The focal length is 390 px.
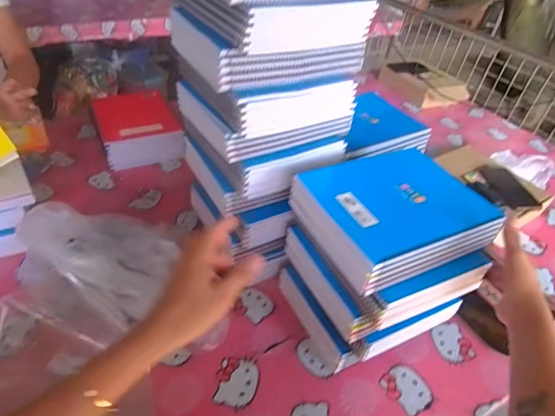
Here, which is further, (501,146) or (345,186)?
(501,146)

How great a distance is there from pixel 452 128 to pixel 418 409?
1.134 meters

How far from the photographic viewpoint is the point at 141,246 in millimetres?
673

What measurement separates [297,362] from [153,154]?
68.8 cm

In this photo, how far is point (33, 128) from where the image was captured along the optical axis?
1.067 meters

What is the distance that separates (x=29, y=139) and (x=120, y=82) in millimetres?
1489

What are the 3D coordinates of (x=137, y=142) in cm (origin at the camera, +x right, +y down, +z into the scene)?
(-37.8, -17.6, 105.2)

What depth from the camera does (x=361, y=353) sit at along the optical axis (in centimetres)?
62.1

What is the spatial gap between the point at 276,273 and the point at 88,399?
0.507 m

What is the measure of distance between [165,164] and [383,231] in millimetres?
731

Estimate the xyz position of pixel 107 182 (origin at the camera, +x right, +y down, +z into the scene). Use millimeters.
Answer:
(-443, -67, 1014)

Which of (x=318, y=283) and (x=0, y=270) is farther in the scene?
(x=0, y=270)

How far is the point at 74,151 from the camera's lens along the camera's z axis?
3.653 ft

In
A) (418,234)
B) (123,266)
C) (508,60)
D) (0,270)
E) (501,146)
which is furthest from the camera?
(508,60)

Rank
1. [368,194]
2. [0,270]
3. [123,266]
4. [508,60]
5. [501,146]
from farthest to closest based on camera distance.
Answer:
[508,60] → [501,146] → [0,270] → [123,266] → [368,194]

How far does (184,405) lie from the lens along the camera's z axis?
0.613m

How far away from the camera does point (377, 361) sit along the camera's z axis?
69.6cm

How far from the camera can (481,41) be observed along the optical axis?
5.320 feet

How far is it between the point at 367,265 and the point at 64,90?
231.1 centimetres

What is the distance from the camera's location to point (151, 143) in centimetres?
106.6

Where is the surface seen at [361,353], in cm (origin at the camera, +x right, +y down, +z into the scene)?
(13.4, 23.2, 62.1)

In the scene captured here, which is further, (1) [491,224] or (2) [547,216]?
(2) [547,216]

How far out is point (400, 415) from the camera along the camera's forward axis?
0.635 meters
